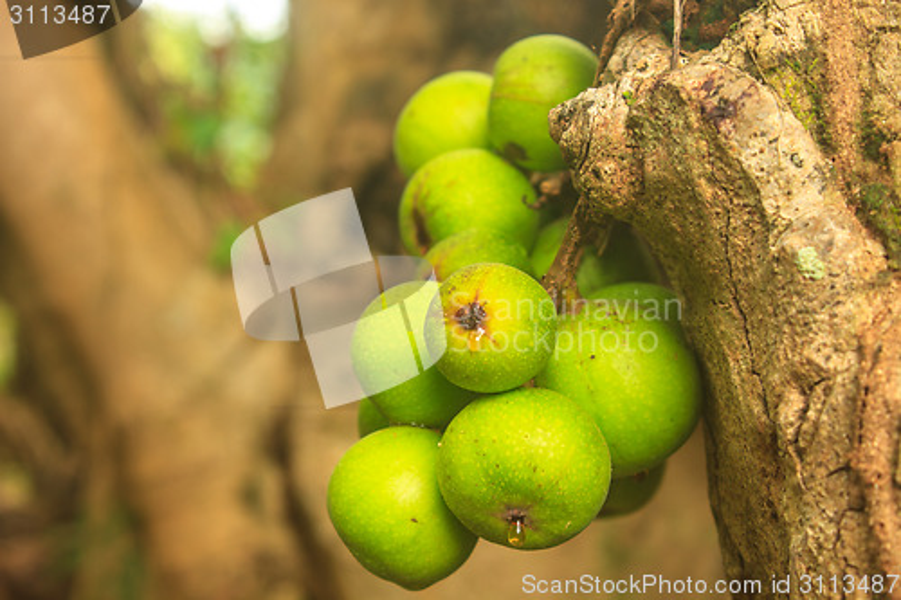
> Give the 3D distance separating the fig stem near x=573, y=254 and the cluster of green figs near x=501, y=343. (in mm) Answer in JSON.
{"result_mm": 37}
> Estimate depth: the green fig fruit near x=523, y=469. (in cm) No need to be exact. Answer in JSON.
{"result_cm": 21}
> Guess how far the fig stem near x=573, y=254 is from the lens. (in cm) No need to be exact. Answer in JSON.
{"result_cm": 25}
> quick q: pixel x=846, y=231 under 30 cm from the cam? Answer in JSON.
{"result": true}
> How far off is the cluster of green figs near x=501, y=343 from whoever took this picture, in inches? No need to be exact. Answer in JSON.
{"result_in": 9}
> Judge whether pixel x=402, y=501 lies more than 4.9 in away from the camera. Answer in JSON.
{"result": true}
